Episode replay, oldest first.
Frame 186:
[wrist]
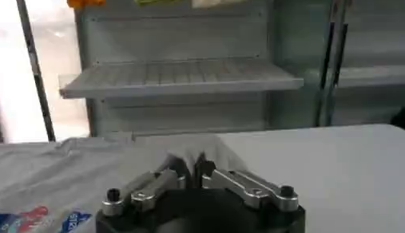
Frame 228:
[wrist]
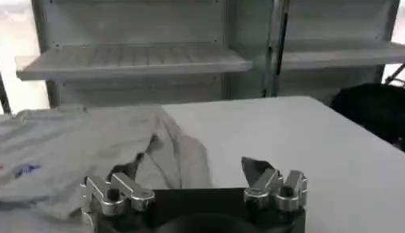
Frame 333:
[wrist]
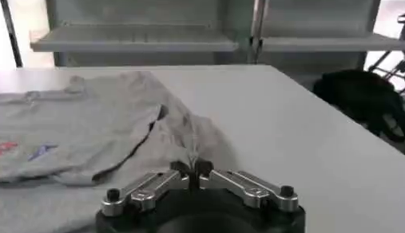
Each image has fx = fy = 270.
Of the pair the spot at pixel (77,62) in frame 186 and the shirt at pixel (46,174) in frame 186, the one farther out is the spot at pixel (77,62) in frame 186.
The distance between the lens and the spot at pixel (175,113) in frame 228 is 490 millimeters.
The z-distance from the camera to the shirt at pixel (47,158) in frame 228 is 346 millimeters.
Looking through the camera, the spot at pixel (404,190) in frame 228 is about 319 millimeters away.
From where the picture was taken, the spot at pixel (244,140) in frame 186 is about 447 millimeters away.
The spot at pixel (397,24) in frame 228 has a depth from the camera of 1638 millimeters.
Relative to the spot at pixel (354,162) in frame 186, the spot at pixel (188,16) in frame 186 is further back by 856 millimeters.
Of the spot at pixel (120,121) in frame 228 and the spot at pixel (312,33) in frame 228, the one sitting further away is the spot at pixel (312,33) in frame 228.
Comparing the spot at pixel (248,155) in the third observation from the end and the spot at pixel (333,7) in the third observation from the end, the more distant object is the spot at pixel (333,7) in the third observation from the end.
